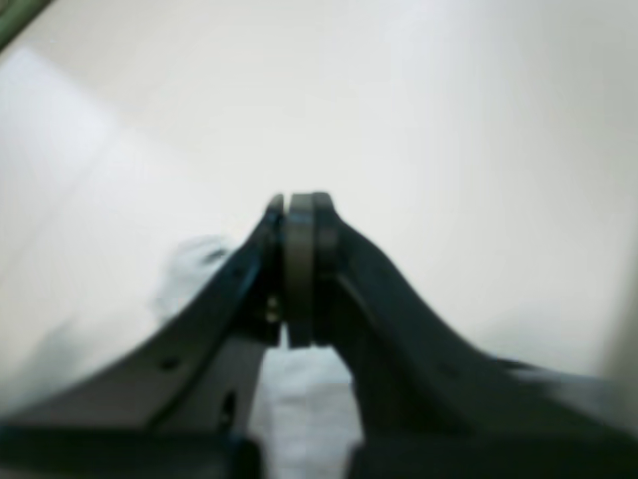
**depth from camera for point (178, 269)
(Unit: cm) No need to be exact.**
It's 28 cm away.

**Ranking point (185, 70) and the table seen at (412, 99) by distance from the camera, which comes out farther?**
Point (185, 70) is deeper.

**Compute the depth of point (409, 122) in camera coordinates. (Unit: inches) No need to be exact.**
11 in from the camera.

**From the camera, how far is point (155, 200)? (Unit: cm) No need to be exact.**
I'd say 31 cm.

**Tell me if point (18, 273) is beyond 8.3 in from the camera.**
Yes.

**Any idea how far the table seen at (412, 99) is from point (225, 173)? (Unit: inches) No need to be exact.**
It's about 6 in.

